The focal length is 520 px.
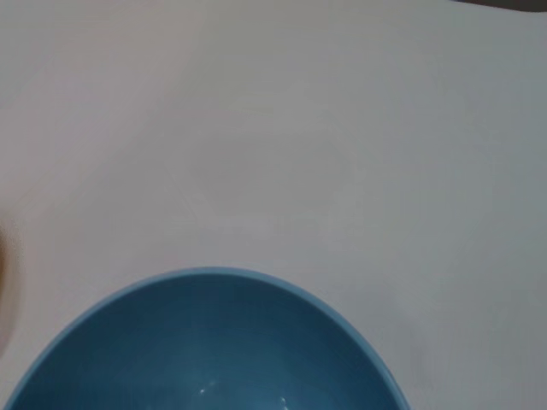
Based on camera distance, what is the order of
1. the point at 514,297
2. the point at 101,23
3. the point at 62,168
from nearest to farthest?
the point at 514,297
the point at 62,168
the point at 101,23

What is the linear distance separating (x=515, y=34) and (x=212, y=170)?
9.98 inches

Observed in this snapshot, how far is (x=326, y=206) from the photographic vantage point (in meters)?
0.330

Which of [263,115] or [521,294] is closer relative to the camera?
[521,294]

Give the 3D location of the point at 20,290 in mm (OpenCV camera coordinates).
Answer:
(-157, 51, 317)

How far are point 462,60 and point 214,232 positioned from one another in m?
0.226

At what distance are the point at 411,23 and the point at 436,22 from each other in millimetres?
19

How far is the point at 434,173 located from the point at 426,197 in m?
0.020

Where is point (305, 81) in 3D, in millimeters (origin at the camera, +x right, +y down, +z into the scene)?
(20, -94, 390)

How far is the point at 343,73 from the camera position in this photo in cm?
39.1

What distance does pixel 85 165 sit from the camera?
0.363m

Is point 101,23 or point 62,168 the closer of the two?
point 62,168

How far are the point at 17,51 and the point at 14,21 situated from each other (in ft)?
0.133

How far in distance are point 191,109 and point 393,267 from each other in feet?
0.614

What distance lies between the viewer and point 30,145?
378 mm

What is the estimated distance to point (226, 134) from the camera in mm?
367

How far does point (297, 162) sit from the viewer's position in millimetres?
350

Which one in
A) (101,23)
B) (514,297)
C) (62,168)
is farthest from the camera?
(101,23)

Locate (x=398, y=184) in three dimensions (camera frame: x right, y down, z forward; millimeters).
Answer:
(77, -14, 334)

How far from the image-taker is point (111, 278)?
12.43 inches

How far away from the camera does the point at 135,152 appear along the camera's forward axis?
365 millimetres

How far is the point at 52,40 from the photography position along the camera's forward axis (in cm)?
43.8
